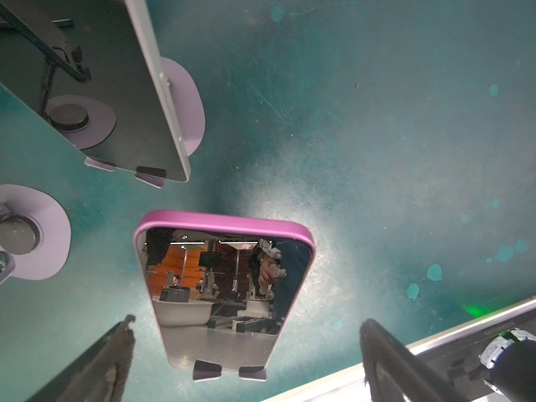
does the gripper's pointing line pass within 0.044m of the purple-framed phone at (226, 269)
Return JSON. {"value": true}
